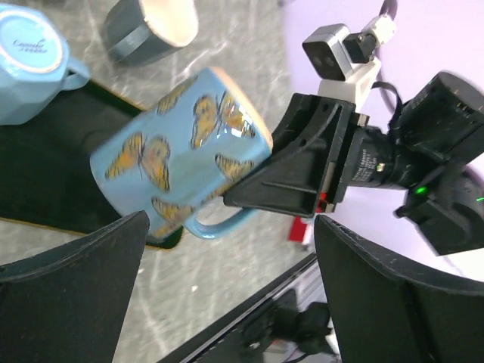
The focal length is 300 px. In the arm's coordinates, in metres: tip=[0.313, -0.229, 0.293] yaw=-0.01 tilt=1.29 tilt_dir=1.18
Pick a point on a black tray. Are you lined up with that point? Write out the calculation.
Black tray: pixel (49, 190)
Spot straight below the gripper: (36, 232)
Offset right in the image ≈ 0.006 m
Offset up in the image ≈ 0.046 m
Image right, in the arm's axes = (cos(yaw), sin(yaw)) = (cos(-0.01), sin(-0.01)) = (1.000, -0.010)
Image up, in the arm's axes = (-sin(yaw), cos(yaw)) = (0.010, 1.000)
Move = offset right × image right + offset up × image up = 0.006 × (1.000, -0.010) + 0.046 × (0.010, 1.000) = (0.006, 0.046) m
Goal = tip + move = (0.313, -0.229) + (0.006, 0.046) = (0.319, -0.183) m
Distance to move = √(0.006² + 0.046²) = 0.046 m
Lined up (within 0.02 m)? 0.046 ≥ 0.02, so no
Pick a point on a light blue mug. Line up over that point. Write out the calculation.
Light blue mug: pixel (39, 68)
Spot straight below the gripper: (36, 232)
Offset right in the image ≈ -0.052 m
Offset up in the image ≈ 0.121 m
Image right, in the arm's axes = (cos(yaw), sin(yaw)) = (cos(-0.01), sin(-0.01)) = (1.000, -0.010)
Image up, in the arm's axes = (-sin(yaw), cos(yaw)) = (0.010, 1.000)
Move = offset right × image right + offset up × image up = -0.052 × (1.000, -0.010) + 0.121 × (0.010, 1.000) = (-0.051, 0.122) m
Goal = tip + move = (0.313, -0.229) + (-0.051, 0.122) = (0.262, -0.107) m
Distance to move = √((-0.051)² + 0.122²) = 0.132 m
Lined up before moving (within 0.02 m)? 0.132 ≥ 0.02, so no
